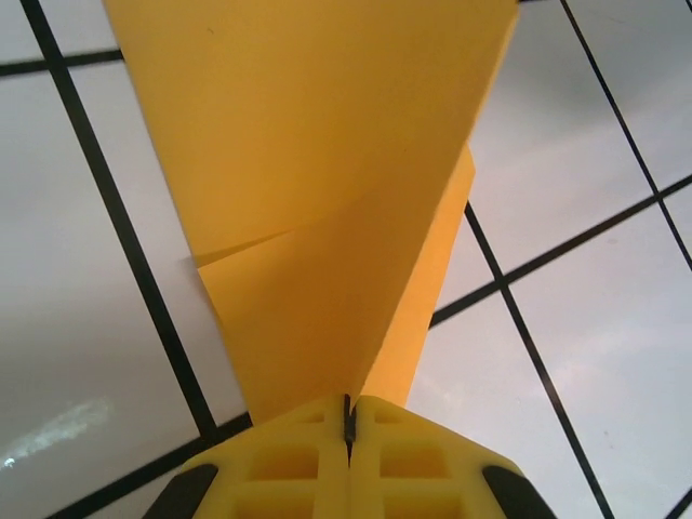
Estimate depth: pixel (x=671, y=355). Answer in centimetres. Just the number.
16.7
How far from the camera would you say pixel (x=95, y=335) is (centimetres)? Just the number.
9.7
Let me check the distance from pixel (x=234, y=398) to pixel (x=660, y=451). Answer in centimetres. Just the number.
15.4
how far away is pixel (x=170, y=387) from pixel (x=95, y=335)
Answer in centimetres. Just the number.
2.1
